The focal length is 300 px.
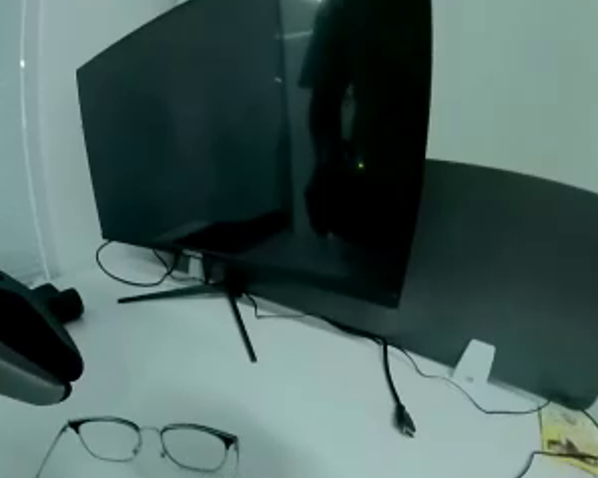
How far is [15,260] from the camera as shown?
0.631 m

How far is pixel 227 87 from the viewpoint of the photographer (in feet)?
1.232

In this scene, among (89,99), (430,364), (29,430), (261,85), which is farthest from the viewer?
(89,99)

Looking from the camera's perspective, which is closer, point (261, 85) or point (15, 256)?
point (261, 85)

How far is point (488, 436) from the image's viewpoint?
0.871ft

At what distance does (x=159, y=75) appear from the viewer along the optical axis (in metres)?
0.425

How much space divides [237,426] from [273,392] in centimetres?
6.8

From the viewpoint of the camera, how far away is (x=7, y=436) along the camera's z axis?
7.04 inches

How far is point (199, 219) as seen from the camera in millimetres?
453

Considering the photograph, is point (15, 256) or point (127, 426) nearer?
point (127, 426)

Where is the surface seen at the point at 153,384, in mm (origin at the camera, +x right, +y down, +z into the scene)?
(-170, 165, 300)

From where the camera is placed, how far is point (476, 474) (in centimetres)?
21.5

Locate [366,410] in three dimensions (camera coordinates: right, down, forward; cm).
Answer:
(8.0, 18.0, 29.6)

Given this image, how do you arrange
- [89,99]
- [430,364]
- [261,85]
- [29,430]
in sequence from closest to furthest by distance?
[29,430]
[261,85]
[430,364]
[89,99]

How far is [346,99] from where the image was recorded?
0.314 meters

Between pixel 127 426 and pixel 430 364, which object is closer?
pixel 127 426

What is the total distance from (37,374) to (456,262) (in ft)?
1.401

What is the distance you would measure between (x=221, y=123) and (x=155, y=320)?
0.321 meters

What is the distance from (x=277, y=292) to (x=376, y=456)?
0.342 m

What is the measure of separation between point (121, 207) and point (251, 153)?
1.124 feet

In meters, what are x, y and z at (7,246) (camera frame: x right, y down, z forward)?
(-0.770, -0.038, 0.613)

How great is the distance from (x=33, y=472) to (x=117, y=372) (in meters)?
0.167

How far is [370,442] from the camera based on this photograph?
25.0 cm
